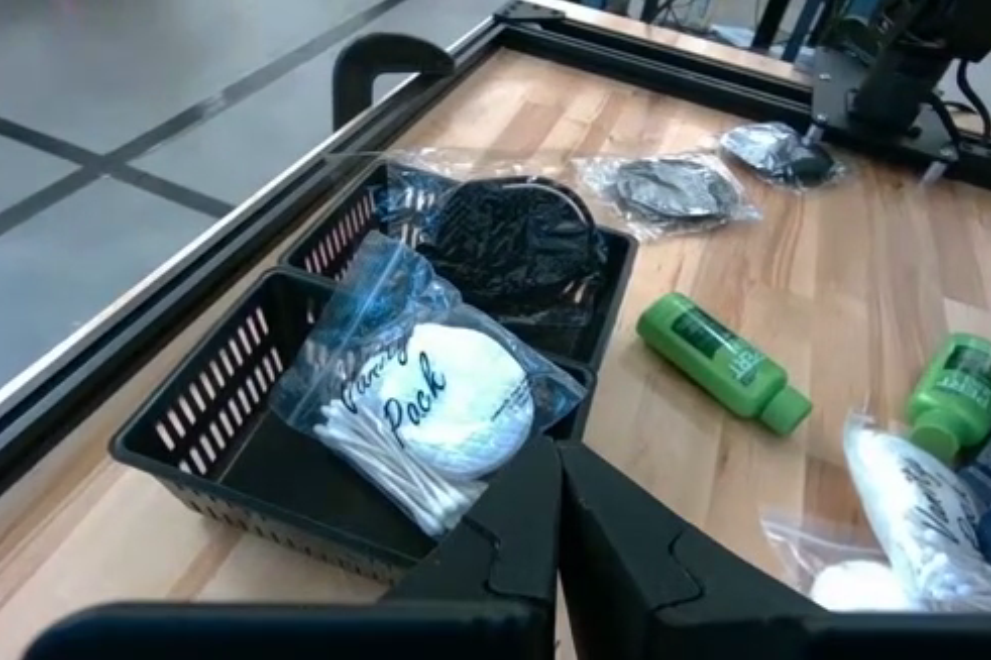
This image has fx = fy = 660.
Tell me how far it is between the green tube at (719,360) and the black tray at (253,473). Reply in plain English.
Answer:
The distance of the green tube at (719,360) from the black tray at (253,473) is about 24.2 cm.
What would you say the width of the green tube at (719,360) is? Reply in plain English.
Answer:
The estimated width of the green tube at (719,360) is 3.4 cm.
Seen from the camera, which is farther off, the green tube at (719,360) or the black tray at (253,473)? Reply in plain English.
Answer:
Comparing the green tube at (719,360) with the black tray at (253,473), the object at greater depth is the green tube.
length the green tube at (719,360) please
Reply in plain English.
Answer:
Taking its longest dimension, the green tube at (719,360) measures about 10.0 cm.
